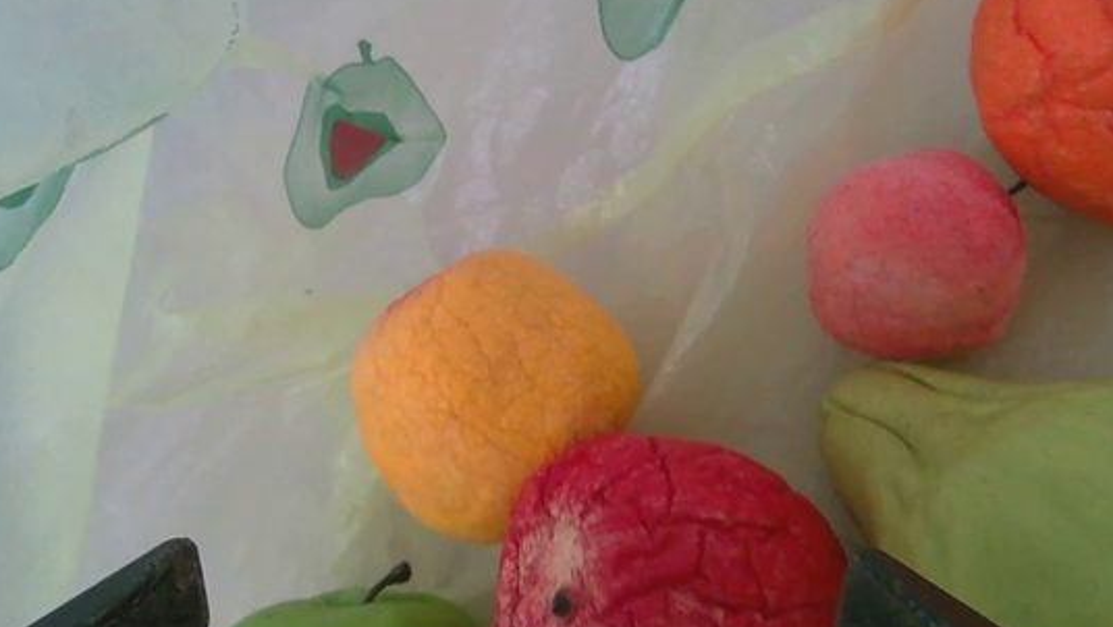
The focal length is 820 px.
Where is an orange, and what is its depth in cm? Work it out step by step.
Location: (495, 368)
Opposite edges: (383, 479), (586, 296)
Size in pixels = sqrt((586 - 383)^2 + (479 - 296)^2) = 273 px
Actual size ≈ 6.0 cm
Depth = focal length * actual size / size in pixels = 820 * 6.0 / 273 = 18.0 cm
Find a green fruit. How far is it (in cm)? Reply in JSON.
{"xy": [1035, 499], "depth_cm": 10.4}
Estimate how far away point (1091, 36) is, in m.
0.13
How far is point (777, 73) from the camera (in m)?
0.21
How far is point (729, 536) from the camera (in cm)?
12.9
